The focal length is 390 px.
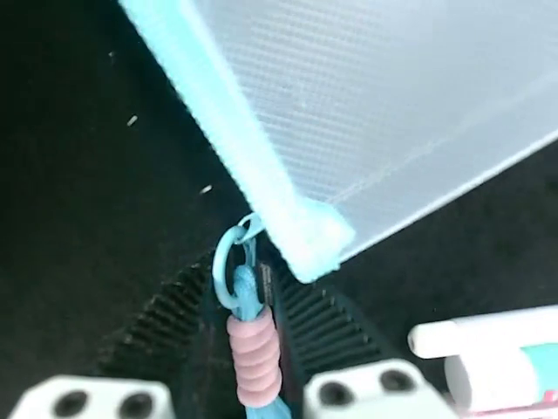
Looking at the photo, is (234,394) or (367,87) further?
(234,394)

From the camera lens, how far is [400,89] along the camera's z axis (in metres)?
0.119

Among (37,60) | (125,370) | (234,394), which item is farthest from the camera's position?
(234,394)

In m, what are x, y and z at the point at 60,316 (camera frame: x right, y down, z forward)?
(-0.072, 0.037, 0.134)

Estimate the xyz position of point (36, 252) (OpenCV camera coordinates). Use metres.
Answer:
(-0.075, 0.015, 0.126)

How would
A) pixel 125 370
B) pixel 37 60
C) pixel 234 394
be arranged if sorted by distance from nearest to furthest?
pixel 125 370
pixel 37 60
pixel 234 394

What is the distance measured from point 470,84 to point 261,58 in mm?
64

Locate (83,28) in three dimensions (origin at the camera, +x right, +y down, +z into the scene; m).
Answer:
(-0.051, -0.048, 0.107)

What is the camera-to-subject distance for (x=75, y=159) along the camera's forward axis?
11.8cm

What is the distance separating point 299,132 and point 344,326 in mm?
58

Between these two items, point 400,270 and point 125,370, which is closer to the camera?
point 125,370

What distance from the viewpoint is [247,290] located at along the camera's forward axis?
120mm

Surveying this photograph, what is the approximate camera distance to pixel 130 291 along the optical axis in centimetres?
13.3

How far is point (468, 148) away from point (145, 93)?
10.1 cm

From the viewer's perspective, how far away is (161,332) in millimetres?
93

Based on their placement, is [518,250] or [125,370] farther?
[518,250]

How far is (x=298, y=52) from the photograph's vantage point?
0.113 meters

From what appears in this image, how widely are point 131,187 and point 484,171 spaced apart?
0.369 ft

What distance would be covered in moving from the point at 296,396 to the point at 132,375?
34 millimetres

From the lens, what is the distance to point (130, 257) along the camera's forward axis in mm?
129

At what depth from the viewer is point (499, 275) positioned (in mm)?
142

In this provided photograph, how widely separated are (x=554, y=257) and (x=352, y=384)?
0.107 m

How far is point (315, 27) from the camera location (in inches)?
4.37
